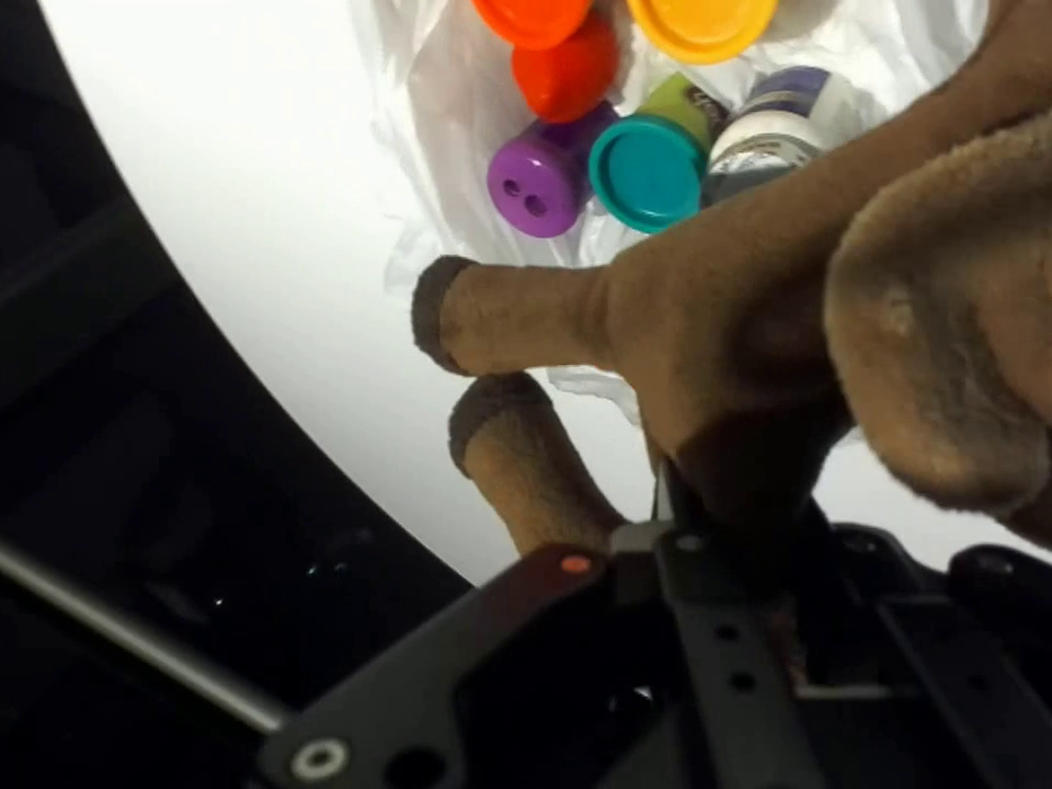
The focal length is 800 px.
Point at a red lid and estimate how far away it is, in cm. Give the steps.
Position in the image: (562, 75)
Edge pixels: (523, 95), (617, 49)
Apparent size = sqrt((617 - 523)^2 + (95 - 49)^2) = 105 px
Real size ≈ 4.3 cm
Distance from the camera = focal length * real size / apparent size = 800 * 4.3 / 105 = 32.8 cm
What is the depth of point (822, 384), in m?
0.13
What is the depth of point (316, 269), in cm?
58.3
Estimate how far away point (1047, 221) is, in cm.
9.9
